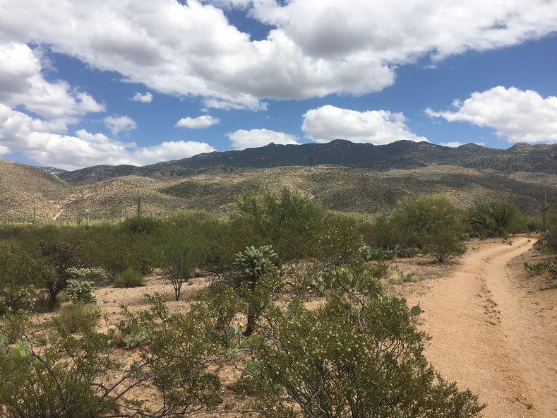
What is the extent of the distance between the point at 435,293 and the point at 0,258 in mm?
16566

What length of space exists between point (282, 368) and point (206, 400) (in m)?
1.91

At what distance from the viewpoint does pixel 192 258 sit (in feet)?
51.3

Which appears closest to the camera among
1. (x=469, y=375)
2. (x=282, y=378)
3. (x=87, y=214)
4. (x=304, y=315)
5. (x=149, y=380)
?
(x=282, y=378)

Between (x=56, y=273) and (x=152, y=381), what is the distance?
29.3 ft

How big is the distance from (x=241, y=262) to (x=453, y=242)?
17.2 metres

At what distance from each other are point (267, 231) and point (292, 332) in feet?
44.4

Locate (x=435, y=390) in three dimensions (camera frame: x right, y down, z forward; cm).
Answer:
(175, 203, 381)

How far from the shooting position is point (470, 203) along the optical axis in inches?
2650

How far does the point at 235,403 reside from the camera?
5780mm

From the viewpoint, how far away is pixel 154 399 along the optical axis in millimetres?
5721

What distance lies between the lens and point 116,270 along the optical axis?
20.1 m

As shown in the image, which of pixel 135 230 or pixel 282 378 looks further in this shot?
pixel 135 230

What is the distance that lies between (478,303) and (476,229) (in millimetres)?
32295

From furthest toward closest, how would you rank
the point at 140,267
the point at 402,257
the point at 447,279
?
the point at 402,257 > the point at 140,267 > the point at 447,279

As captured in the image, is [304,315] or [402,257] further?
[402,257]

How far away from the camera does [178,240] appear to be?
15824mm

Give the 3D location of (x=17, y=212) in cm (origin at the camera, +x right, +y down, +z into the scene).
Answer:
(-5447, 84, 7089)

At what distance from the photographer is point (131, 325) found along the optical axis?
6690 mm

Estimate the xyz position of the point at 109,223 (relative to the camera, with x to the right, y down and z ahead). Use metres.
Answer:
(-22.59, 1.95, 45.37)

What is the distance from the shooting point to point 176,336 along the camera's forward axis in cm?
501

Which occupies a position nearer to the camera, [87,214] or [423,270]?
[423,270]

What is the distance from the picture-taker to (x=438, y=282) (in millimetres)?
16938
